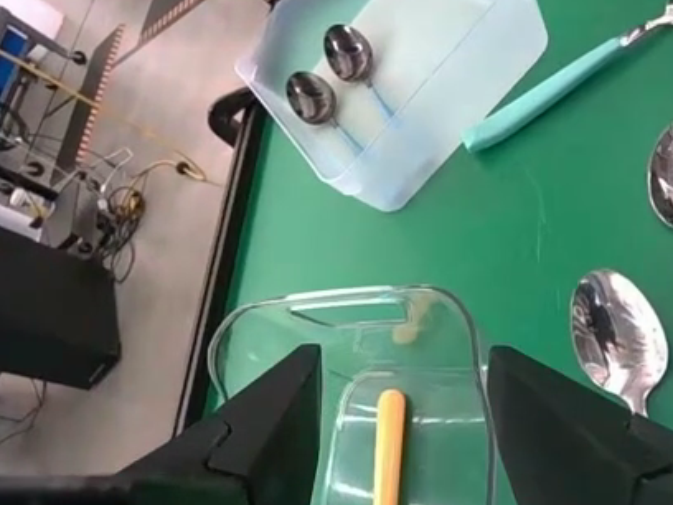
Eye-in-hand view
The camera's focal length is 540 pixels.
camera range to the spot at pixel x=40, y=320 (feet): 7.3
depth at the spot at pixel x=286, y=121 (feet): 1.5
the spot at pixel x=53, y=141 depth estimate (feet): 13.0
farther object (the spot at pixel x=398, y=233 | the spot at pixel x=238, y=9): spot at pixel x=238, y=9
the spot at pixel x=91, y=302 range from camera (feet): 8.2
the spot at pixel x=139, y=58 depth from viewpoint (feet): 12.5
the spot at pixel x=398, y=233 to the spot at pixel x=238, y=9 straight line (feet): 9.9
